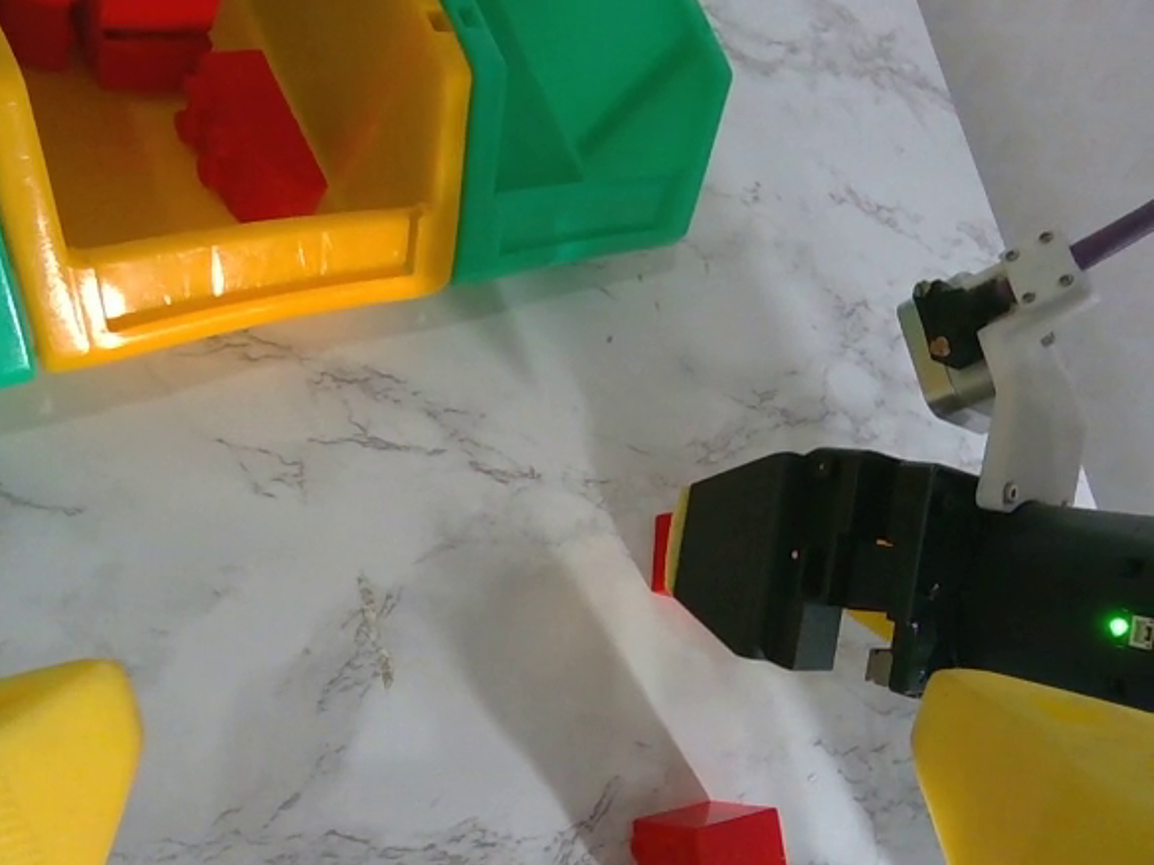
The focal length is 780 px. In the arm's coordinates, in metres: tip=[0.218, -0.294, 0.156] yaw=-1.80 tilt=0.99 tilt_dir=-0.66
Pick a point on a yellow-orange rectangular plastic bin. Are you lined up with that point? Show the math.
Yellow-orange rectangular plastic bin: pixel (135, 264)
Spot straight below the gripper: (240, 722)
Offset right in the image ~ -0.049 m
Offset up in the image ~ 0.101 m
Image right, in the arm's axes = (cos(yaw), sin(yaw)) = (cos(-1.80), sin(-1.80)) = (-0.227, -0.974)
Image up, in the arm's axes = (-sin(yaw), cos(yaw)) = (0.974, -0.227)
Move = offset right * image right + offset up * image up = -0.049 * (-0.227, -0.974) + 0.101 * (0.974, -0.227) = (0.109, 0.025) m
Target = tip + move = (0.218, -0.294) + (0.109, 0.025) = (0.327, -0.269) m
Length of the move = sqrt(0.109**2 + 0.025**2) = 0.112 m
Lined up (within 0.02 m)? 0.112 >= 0.02, so no
